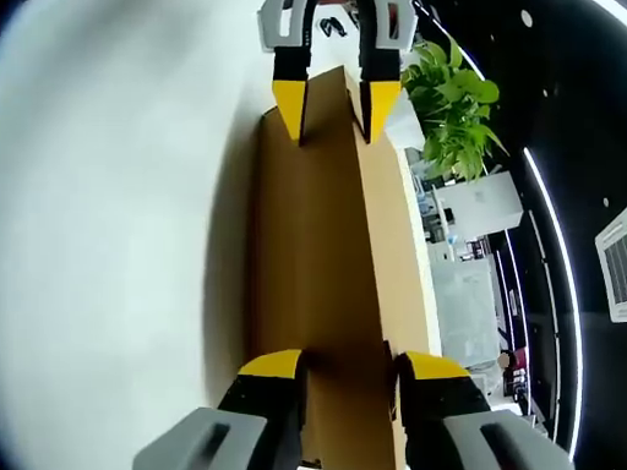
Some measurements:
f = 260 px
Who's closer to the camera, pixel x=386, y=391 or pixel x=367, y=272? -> pixel x=386, y=391
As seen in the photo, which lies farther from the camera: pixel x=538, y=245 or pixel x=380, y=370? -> pixel x=538, y=245
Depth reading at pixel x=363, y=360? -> 10.3 centimeters
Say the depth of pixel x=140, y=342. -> 10.5 centimeters
